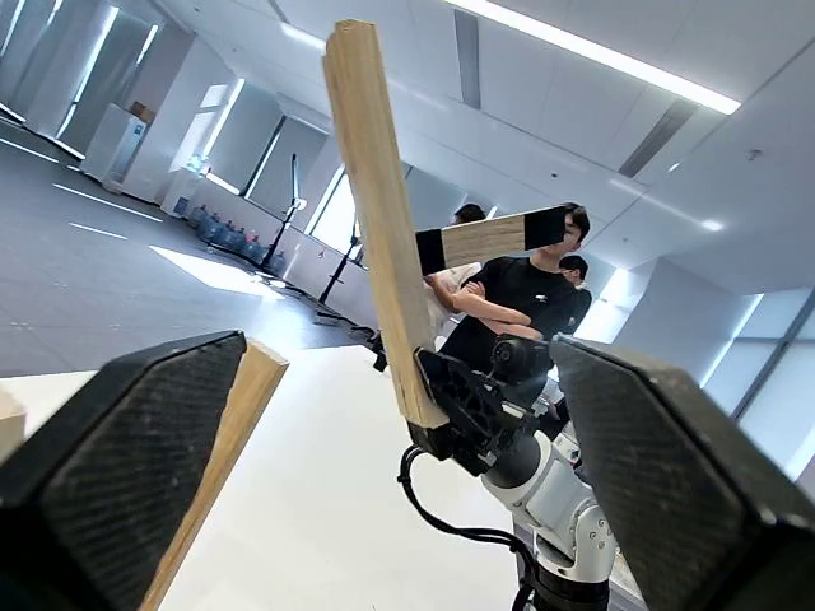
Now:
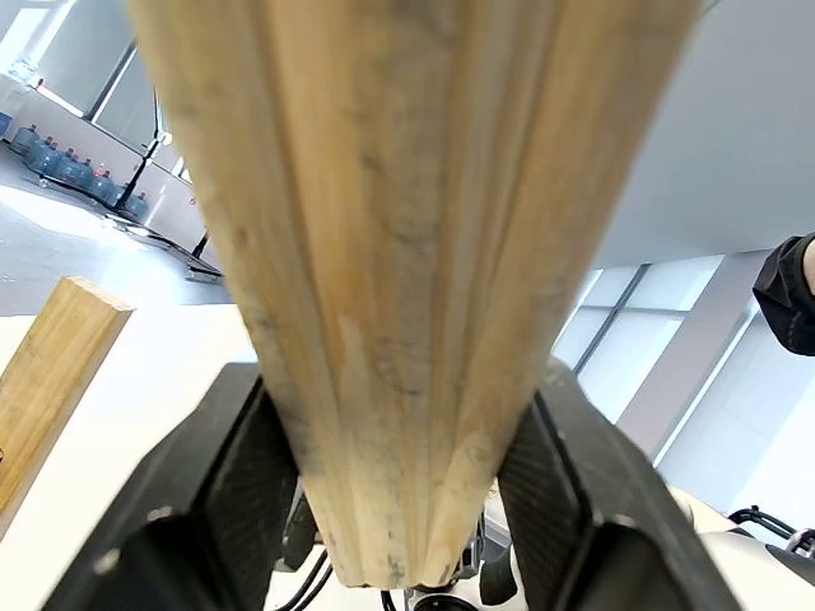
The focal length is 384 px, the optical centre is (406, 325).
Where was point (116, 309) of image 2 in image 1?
[279, 364]
